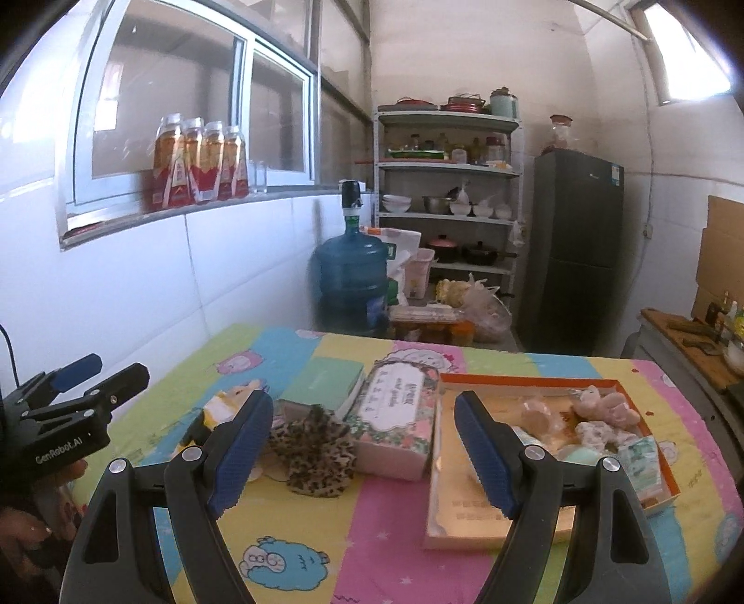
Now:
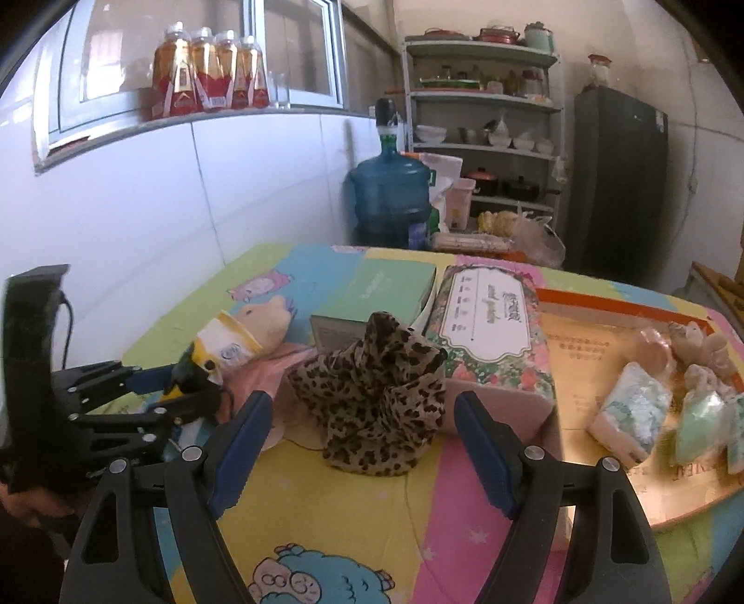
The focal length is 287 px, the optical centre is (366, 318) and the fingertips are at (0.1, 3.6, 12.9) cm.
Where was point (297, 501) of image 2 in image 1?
[271, 513]
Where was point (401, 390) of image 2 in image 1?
[327, 445]
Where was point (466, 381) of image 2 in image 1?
[367, 441]
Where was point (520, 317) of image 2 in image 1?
[413, 401]
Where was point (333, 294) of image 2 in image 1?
[293, 385]
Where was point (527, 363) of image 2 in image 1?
[408, 431]
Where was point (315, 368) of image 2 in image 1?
[281, 431]
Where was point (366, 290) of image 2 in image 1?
[312, 383]
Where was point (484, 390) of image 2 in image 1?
[378, 447]
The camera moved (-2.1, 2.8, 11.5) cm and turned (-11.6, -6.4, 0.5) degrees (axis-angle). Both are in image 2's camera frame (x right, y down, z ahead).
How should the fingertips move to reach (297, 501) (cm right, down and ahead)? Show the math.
Match in image 1: (271, 513)
Lens distortion: too large to triangulate
Depth ~ 14.2 cm
Right of the camera ~ -4.1 cm
Down from the camera ~ 10.9 cm
From the fingertips = (right, down, depth) - fingertips = (-4.1, 10.9, 14.2) - (0.1, 3.6, 12.9) = (-4.2, 7.3, 1.3) cm
Between the fingers? no
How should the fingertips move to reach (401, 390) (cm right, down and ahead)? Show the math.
Match in image 1: (327, 445)
Lens distortion: too large to triangulate
Depth ~ 12.5 cm
Right of the camera = (x - centre x) * depth / focal length = (401 - 366) * 12.5 / 287 = 1.5 cm
Down from the camera = (y - centre y) * depth / focal length = (390 - 318) * 12.5 / 287 = 3.1 cm
From the fingertips = (right, down, depth) - fingertips = (1.5, 3.1, 12.5) - (0.1, 3.6, 12.9) = (1.4, -0.5, -0.4) cm
Between the fingers? yes
